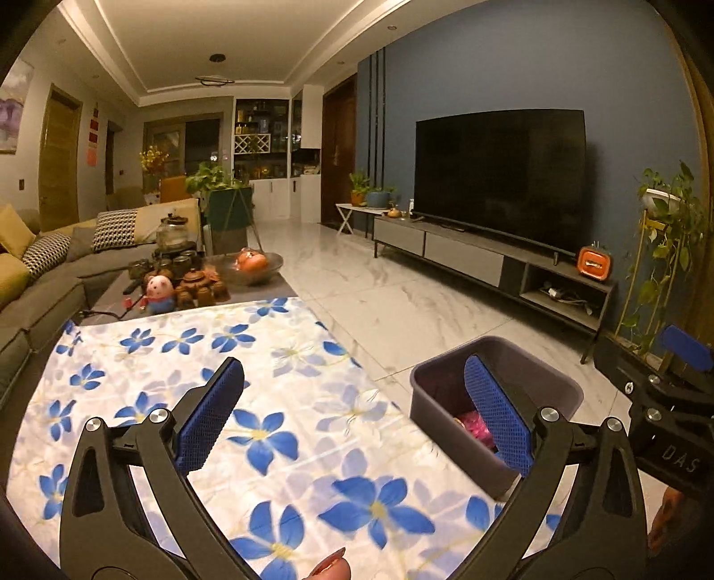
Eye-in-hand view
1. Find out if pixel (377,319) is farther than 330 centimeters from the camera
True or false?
false
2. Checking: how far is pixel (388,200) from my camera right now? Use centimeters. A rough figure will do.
257 centimeters
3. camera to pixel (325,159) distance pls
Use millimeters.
4133 millimeters
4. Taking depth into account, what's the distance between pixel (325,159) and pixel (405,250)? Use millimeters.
2853 millimeters
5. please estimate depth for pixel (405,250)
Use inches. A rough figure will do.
83 inches
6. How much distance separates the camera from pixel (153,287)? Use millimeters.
552 millimeters
